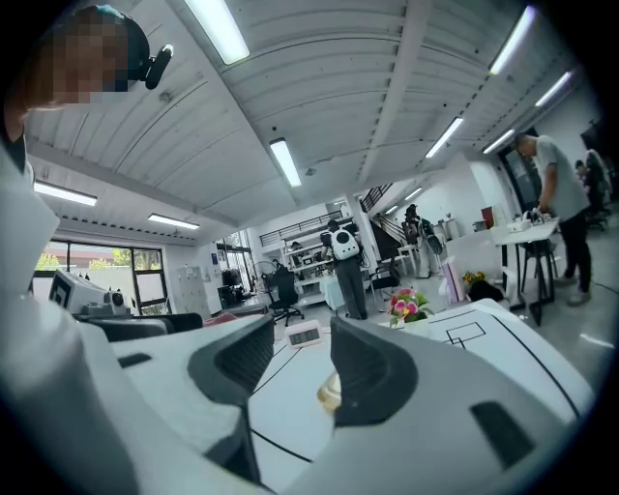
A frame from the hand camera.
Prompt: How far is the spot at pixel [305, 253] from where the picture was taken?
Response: approximately 359.9 cm

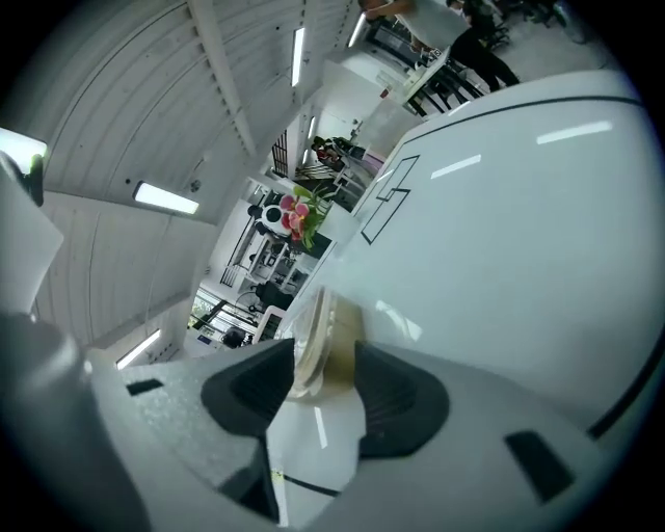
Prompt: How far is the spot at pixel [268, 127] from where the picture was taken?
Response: approximately 294.7 cm

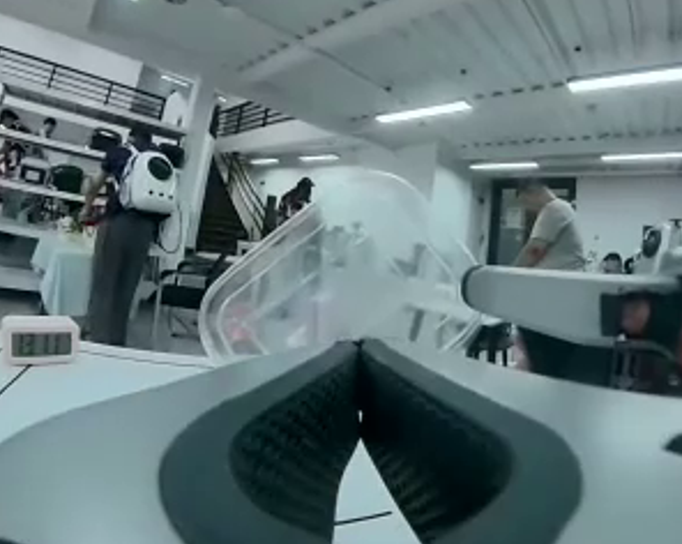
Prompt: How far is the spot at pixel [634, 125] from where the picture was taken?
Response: approximately 333.6 cm

